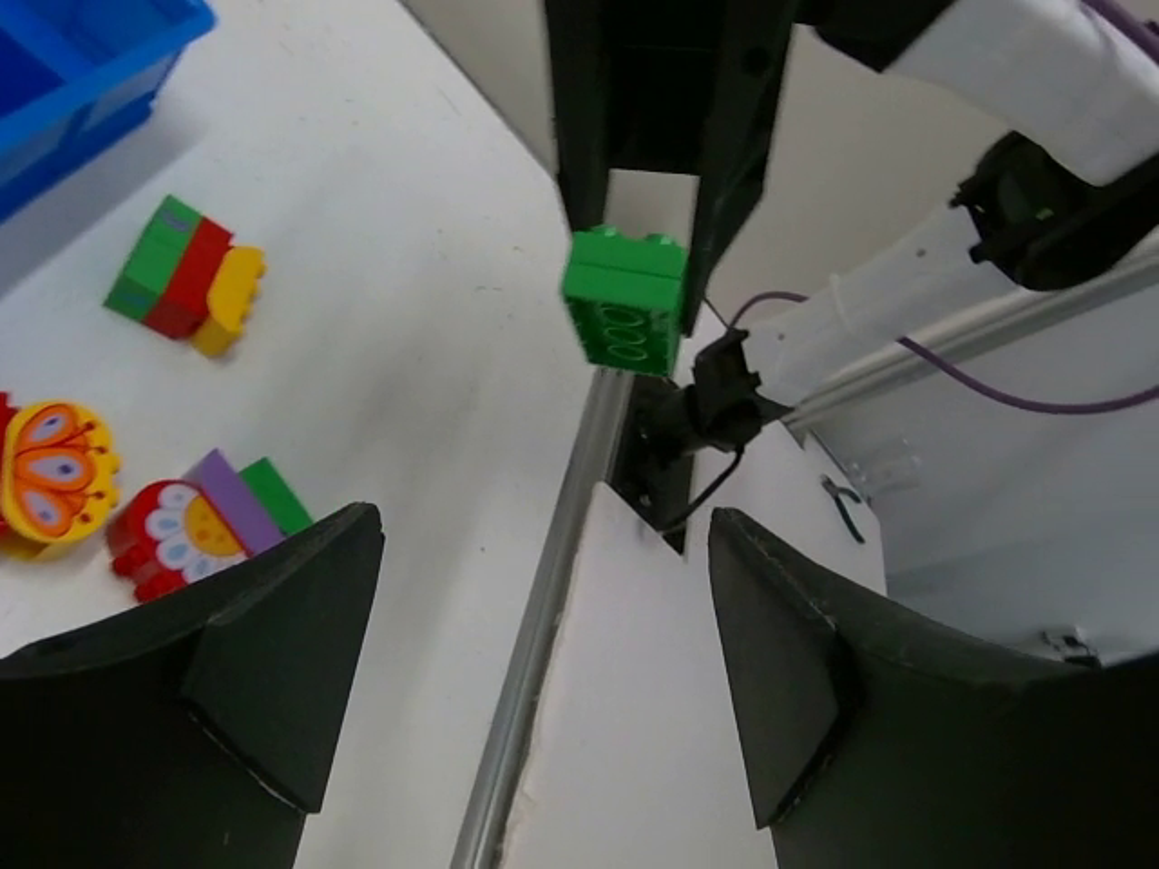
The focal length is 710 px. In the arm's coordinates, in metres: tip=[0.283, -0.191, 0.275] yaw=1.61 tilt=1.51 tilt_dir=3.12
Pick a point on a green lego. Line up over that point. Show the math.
Green lego: at (622, 281)
Spot straight below the gripper: (118, 722)
Offset right in the image ≈ 0.016 m
Offset up in the image ≈ 0.074 m
Image right, in the arm's axes = (cos(yaw), sin(yaw)) = (cos(1.61), sin(1.61)) = (-0.039, 0.999)
Image up, in the arm's axes = (-sin(yaw), cos(yaw)) = (-0.999, -0.039)
Move = offset right × image right + offset up × image up = 0.016 × (-0.039, 0.999) + 0.074 × (-0.999, -0.039) = (-0.075, 0.013) m
New position = tip + move = (0.283, -0.191) + (-0.075, 0.013) = (0.208, -0.178) m
Length of the move = √((-0.075)² + 0.013²) = 0.076 m
Already lined up (within 0.02 m)? 0.076 ≥ 0.02, so no
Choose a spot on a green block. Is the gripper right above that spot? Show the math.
Green block: at (263, 478)
Spot straight below the gripper: (118, 722)
Offset right in the image ≈ 0.021 m
Offset up in the image ≈ 0.118 m
Image right, in the arm's axes = (cos(yaw), sin(yaw)) = (cos(1.61), sin(1.61)) = (-0.039, 0.999)
Image up, in the arm's axes = (-sin(yaw), cos(yaw)) = (-0.999, -0.039)
Move = offset right × image right + offset up × image up = 0.021 × (-0.039, 0.999) + 0.118 × (-0.999, -0.039) = (-0.119, 0.016) m
New position = tip + move = (0.283, -0.191) + (-0.119, 0.016) = (0.164, -0.175) m
Length of the move = √((-0.119)² + 0.016²) = 0.120 m
Lined up (within 0.02 m)? 0.120 ≥ 0.02, so no
